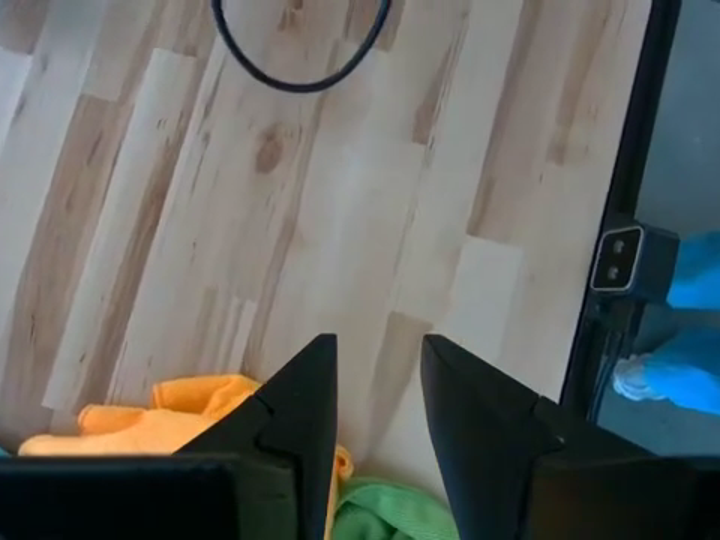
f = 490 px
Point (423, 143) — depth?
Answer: 14 inches
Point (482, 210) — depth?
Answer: 14 inches
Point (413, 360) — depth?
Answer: 14 inches
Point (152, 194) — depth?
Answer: 14 inches
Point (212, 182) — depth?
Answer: 14 inches
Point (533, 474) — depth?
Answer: 2 inches
